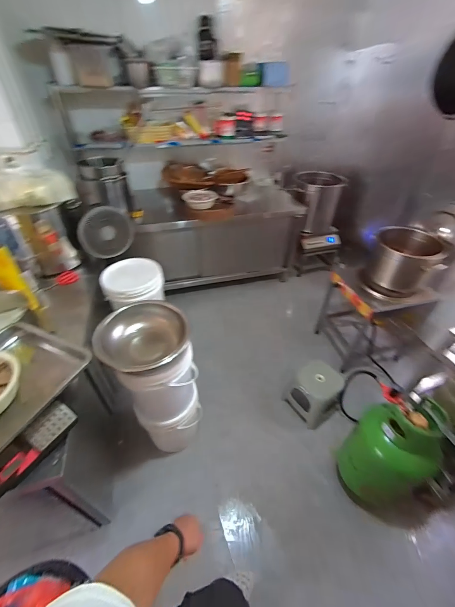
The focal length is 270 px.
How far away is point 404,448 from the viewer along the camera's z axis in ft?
3.606

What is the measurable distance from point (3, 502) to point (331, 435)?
74.08 inches

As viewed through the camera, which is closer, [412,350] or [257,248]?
[412,350]

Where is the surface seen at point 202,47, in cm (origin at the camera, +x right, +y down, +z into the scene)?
(-19.3, -200.4, 210.0)

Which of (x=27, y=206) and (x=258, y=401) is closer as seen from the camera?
(x=27, y=206)

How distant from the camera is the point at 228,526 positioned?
4.320 feet

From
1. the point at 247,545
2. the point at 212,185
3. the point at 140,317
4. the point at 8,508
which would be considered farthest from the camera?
the point at 212,185

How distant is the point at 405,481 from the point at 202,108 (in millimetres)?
2904

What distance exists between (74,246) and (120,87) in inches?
56.32

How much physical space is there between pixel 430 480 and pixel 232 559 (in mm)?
1045

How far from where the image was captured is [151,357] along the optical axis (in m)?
1.147

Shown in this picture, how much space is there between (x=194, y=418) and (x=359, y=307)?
1186 millimetres

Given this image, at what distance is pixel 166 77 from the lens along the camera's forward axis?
1952mm

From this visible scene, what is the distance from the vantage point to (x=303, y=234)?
2.753 m

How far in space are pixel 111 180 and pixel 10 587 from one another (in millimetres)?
2071

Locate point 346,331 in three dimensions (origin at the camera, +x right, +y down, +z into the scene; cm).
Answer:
(89.7, 20.9, 202.2)

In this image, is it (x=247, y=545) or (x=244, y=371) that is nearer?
(x=247, y=545)

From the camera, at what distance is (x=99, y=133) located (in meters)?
2.232

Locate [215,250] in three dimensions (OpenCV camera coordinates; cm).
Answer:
(-10.9, -48.3, 246.5)

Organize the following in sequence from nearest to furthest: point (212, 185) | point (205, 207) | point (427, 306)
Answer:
point (427, 306)
point (205, 207)
point (212, 185)

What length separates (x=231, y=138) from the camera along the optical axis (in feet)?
7.989

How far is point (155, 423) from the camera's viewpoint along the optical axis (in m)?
1.266

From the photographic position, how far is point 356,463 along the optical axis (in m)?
1.372
